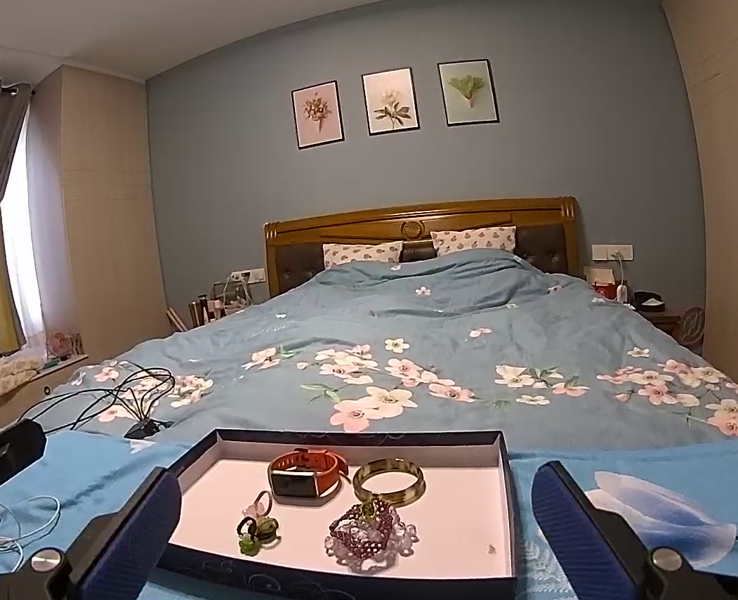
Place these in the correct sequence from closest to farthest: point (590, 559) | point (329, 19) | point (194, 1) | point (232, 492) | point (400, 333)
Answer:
point (590, 559) < point (232, 492) < point (400, 333) < point (194, 1) < point (329, 19)

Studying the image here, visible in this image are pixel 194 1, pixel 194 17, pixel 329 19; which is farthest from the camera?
pixel 329 19

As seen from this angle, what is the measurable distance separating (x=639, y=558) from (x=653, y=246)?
2.595 metres

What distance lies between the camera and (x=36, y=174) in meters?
2.126

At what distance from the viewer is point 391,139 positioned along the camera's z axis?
2.383 m

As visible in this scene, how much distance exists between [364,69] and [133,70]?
170.0 centimetres

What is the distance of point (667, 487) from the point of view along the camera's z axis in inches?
10.90

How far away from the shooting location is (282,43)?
8.015 ft

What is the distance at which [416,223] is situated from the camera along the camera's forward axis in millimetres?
2342

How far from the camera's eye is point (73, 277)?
7.150ft

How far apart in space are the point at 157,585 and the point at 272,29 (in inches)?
119.62

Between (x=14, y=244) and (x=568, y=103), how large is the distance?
3.443m

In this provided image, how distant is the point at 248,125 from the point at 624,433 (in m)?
2.709

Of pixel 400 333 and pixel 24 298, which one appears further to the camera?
pixel 24 298

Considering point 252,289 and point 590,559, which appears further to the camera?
point 252,289

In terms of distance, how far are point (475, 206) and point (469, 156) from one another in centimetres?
30.1

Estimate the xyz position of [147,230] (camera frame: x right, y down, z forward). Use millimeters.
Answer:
(-1582, -537, 2804)

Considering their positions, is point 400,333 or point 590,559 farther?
point 400,333

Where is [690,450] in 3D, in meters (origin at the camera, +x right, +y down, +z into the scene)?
(0.325, 0.137, 0.323)

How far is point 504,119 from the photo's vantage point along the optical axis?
2200 millimetres

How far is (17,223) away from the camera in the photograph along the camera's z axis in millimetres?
2083

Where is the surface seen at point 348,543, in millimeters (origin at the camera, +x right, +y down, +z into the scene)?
(-13, 168, 266)

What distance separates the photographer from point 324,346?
0.997m
